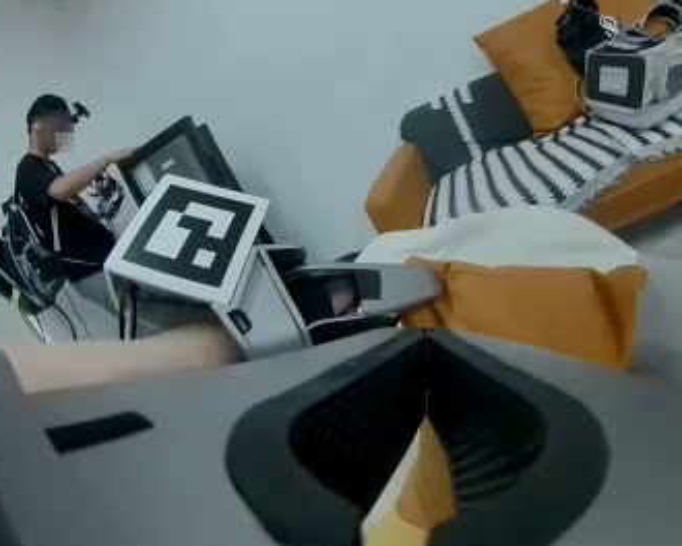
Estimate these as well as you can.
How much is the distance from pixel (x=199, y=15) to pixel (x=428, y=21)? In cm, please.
123.0 cm.
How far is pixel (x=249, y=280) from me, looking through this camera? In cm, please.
15.2 cm.
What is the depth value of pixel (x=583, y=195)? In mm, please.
604 mm.
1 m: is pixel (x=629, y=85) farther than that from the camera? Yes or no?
No.
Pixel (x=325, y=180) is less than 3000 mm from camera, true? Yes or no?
Yes.
